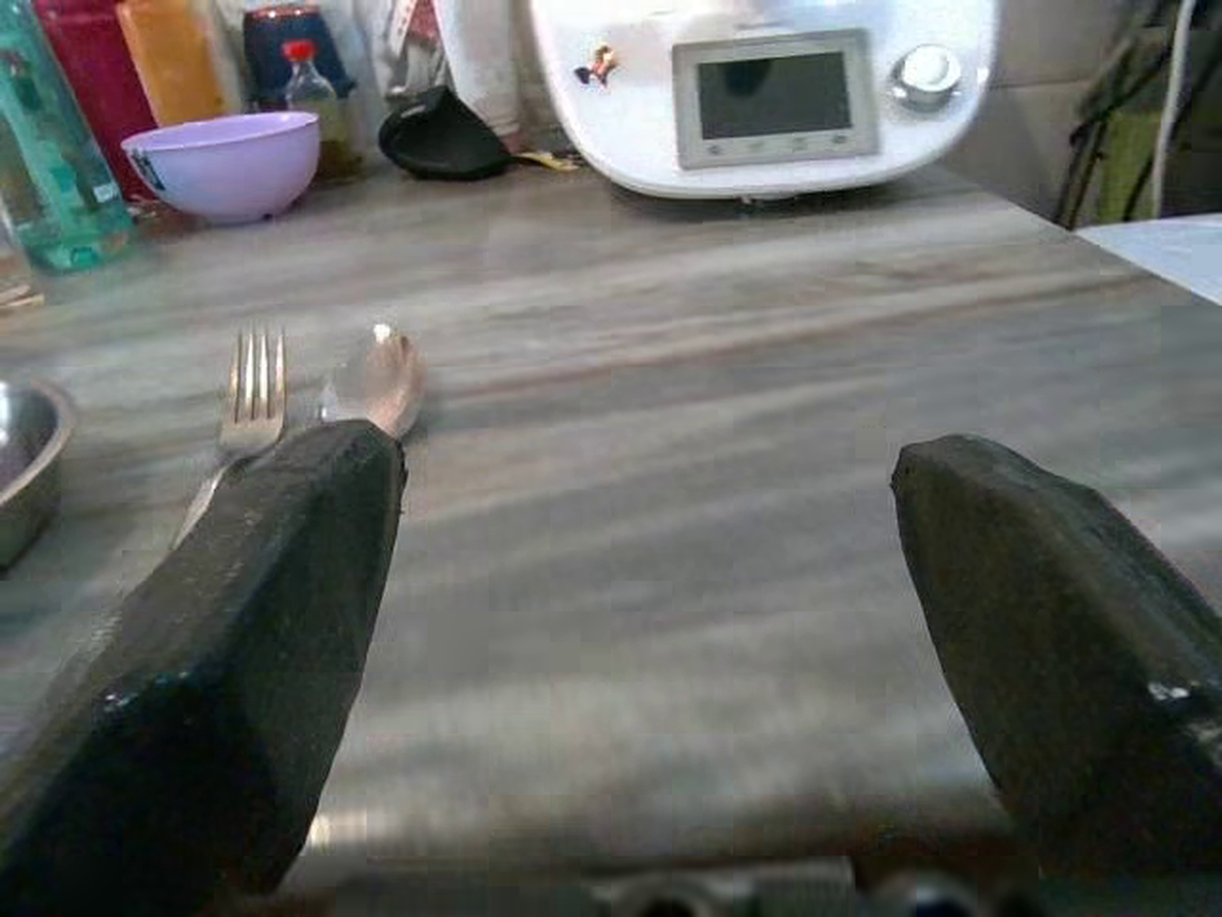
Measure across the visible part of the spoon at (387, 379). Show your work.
True span ~ 3.3 cm
Edge pixels: (337, 368), (422, 388)
Apparent span = sqrt((422 - 337)**2 + (388 - 368)**2) = 87 px
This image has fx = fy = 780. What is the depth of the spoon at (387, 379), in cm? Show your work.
Depth = focal length * true span / apparent span = 780 * 3.3 / 87 = 29.6 cm
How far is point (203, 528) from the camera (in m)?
0.07
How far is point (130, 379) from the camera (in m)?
0.35
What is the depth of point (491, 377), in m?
0.32
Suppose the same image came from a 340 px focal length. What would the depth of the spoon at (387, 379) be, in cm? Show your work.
Depth = focal length * true span / apparent span = 340 * 3.3 / 87 = 12.9 cm
